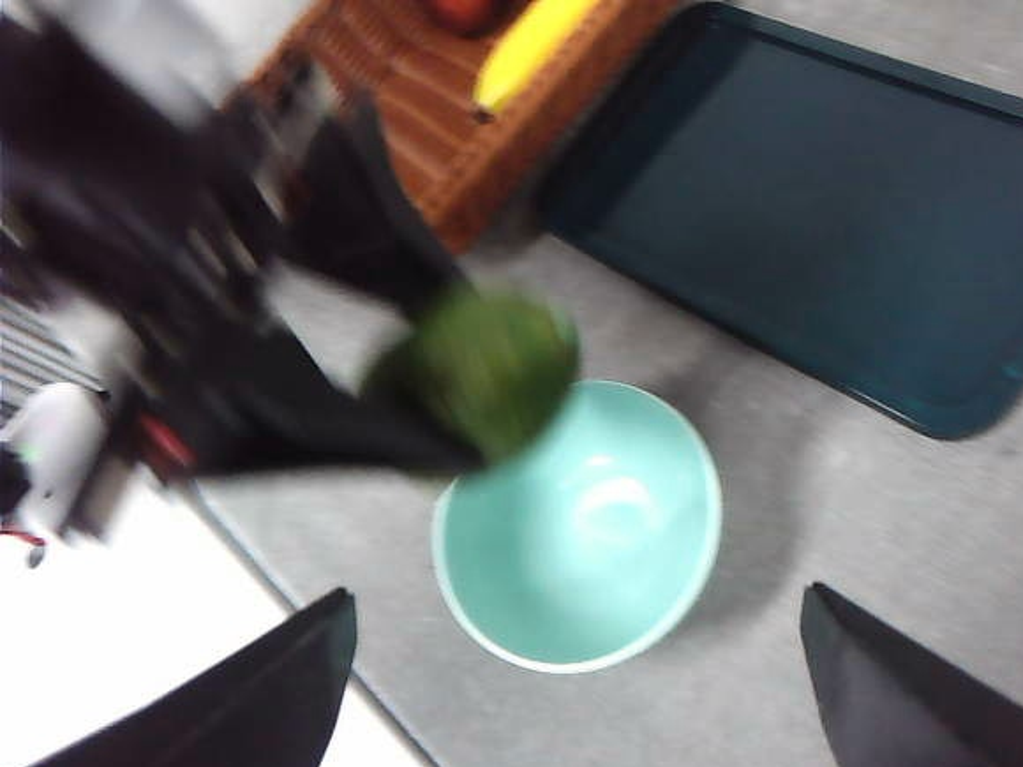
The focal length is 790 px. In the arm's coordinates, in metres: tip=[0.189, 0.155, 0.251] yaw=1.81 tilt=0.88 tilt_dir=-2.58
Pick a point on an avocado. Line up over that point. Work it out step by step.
Avocado: at (480, 369)
Where the gripper would land: (783, 730)
Gap right in the image ≈ -0.050 m
Gap up in the image ≈ 0.080 m
Image right, in the arm's axes = (cos(yaw), sin(yaw)) = (cos(1.81), sin(1.81)) = (-0.237, 0.972)
Image up, in the arm's axes = (-sin(yaw), cos(yaw)) = (-0.972, -0.237)
Move = gap right × image right + gap up × image up = -0.050 × (-0.237, 0.972) + 0.080 × (-0.972, -0.237) = (-0.066, -0.068) m
New position = tip + move = (0.189, 0.155) + (-0.066, -0.068) = (0.123, 0.087) m
Distance to move = √((-0.066)² + (-0.068)²) = 0.095 m
Lined up already (within 0.02 m)? 0.095 ≥ 0.02, so no
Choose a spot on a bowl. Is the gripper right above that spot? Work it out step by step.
Bowl: at (582, 531)
Where the gripper would land: (783, 730)
Gap right in the image ≈ -0.082 m
Gap up in the image ≈ 0.088 m
Image right, in the arm's axes = (cos(yaw), sin(yaw)) = (cos(1.81), sin(1.81)) = (-0.237, 0.972)
Image up, in the arm's axes = (-sin(yaw), cos(yaw)) = (-0.972, -0.237)
Move = gap right × image right + gap up × image up = -0.082 × (-0.237, 0.972) + 0.088 × (-0.972, -0.237) = (-0.066, -0.101) m
New position = tip + move = (0.189, 0.155) + (-0.066, -0.101) = (0.123, 0.054) m
Distance to move = √((-0.066)² + (-0.101)²) = 0.121 m
Lined up (within 0.02 m)? 0.121 ≥ 0.02, so no
